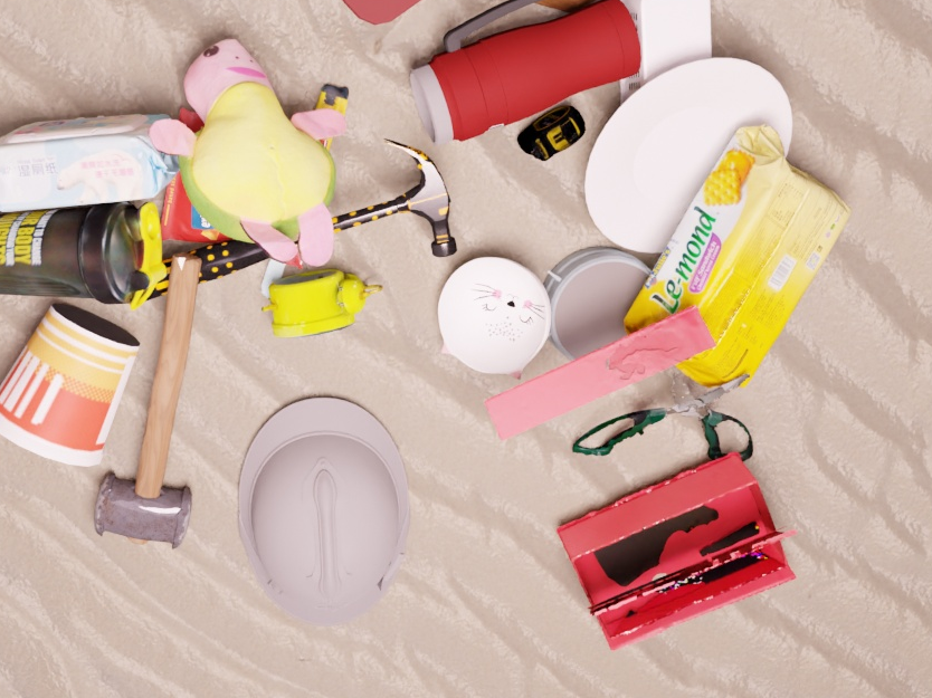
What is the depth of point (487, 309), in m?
0.992
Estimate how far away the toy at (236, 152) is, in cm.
90.9
